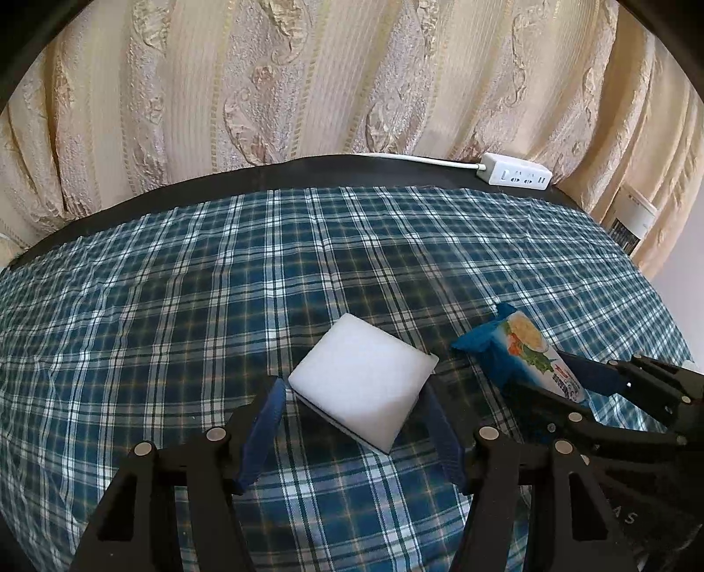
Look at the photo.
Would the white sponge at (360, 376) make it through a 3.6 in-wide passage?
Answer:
yes
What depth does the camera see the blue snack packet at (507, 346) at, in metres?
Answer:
Estimated at 0.133 m.
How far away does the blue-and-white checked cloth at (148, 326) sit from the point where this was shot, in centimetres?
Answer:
The blue-and-white checked cloth at (148, 326) sits about 14.3 cm away.
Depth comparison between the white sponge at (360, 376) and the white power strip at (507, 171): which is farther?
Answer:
It's the white power strip.
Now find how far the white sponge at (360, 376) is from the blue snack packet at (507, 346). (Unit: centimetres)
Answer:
About 8.5 cm.
